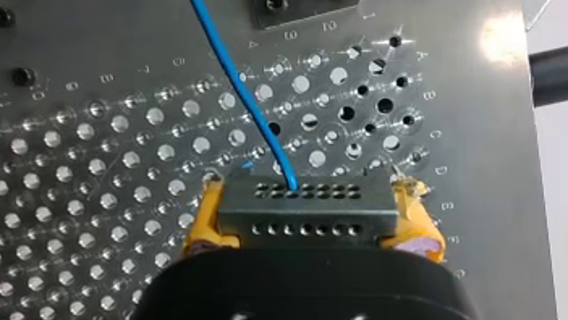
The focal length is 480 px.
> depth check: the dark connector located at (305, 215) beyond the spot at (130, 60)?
no
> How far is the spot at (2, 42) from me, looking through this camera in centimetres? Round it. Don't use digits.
twenty-six centimetres
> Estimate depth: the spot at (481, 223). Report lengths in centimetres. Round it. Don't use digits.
twenty-six centimetres
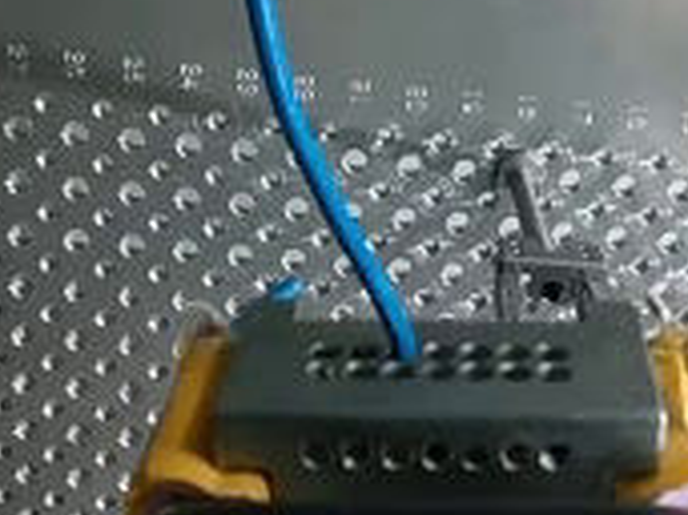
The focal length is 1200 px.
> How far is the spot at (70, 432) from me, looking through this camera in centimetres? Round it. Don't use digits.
forty-eight centimetres
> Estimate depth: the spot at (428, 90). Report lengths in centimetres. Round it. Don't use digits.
forty-three centimetres
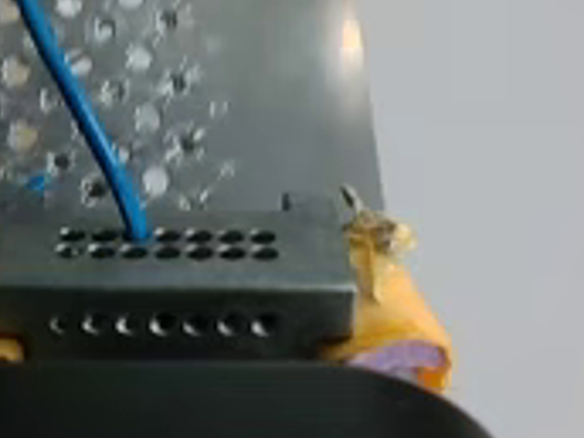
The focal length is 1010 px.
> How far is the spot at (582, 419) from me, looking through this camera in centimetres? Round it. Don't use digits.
thirty-five centimetres
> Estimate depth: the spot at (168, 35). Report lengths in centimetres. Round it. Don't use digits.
thirty-two centimetres
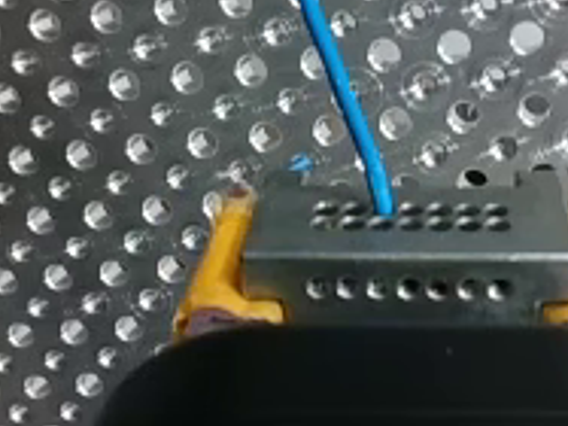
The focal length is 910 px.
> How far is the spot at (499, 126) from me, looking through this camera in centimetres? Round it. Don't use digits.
twenty-five centimetres
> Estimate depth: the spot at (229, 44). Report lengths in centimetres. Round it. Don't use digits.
twenty-six centimetres
